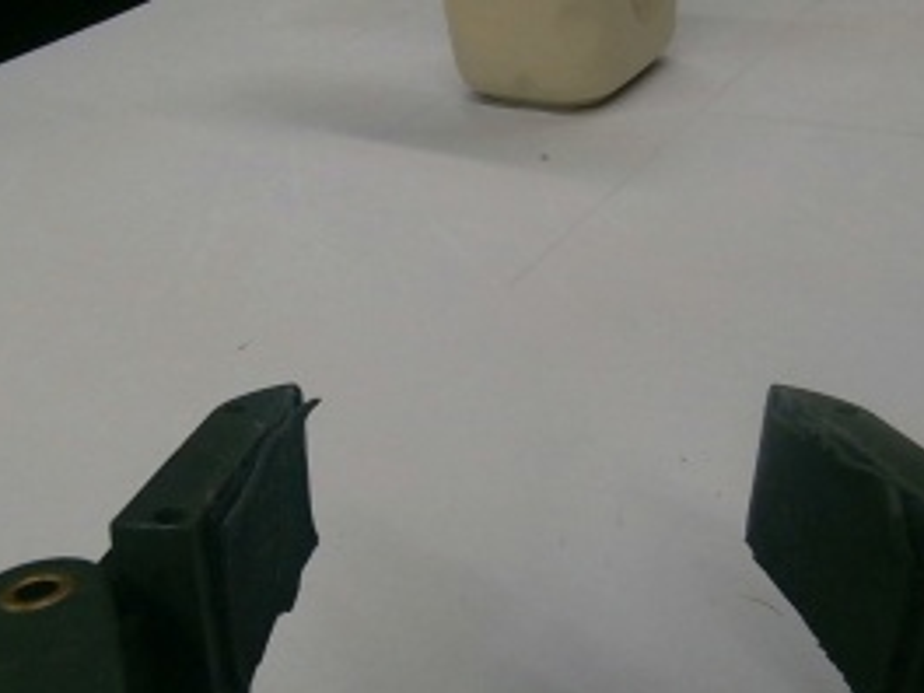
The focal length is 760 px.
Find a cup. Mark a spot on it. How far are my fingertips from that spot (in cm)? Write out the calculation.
Where the fingertips would meet: at (531, 464), depth ≈ 11.2 cm
Cup: at (561, 43), depth ≈ 29.3 cm
Ahead = object depth − fingertip depth = 29.3 − 11.2 = 18.1 cm
Right of the fingertips ≈ 2.6 cm
Down from the fingertips ≈ -15.2 cm
Straight-line distance = √(ahead² + right² + down²) = √(18.1² + 2.6² + (-15.2)²) = 23.8 cm
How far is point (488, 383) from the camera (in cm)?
19.8
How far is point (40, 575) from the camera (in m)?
0.068
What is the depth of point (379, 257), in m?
0.254
